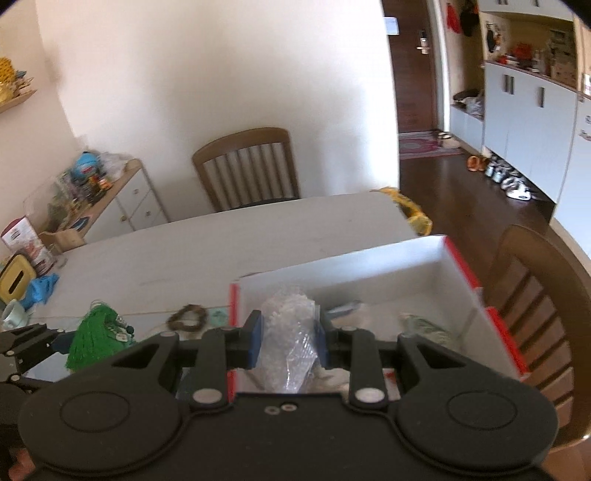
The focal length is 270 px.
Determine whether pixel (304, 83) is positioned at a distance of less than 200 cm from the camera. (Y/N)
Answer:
Y
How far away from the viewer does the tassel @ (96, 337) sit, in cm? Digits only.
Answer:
16.2
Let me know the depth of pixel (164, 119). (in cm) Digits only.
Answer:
108.2
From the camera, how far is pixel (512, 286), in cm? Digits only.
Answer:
105.9
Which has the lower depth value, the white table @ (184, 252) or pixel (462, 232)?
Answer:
white table @ (184, 252)
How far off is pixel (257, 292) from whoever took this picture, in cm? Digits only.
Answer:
34.2
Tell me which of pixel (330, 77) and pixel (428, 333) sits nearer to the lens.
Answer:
pixel (428, 333)
